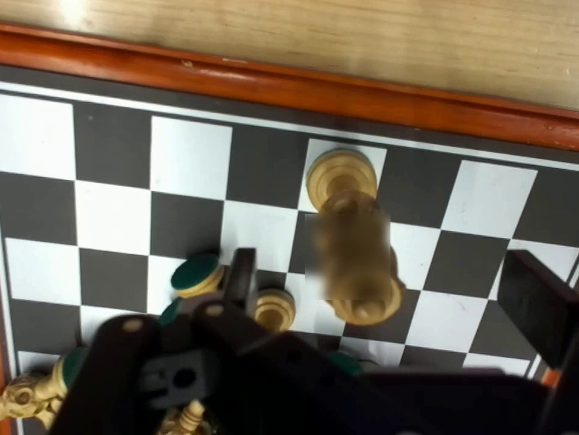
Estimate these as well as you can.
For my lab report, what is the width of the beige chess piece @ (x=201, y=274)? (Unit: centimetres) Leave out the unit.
2.8

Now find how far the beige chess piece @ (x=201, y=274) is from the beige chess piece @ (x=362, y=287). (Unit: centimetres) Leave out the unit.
11.7

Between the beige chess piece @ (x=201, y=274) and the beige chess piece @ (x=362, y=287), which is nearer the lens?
beige chess piece @ (x=362, y=287)

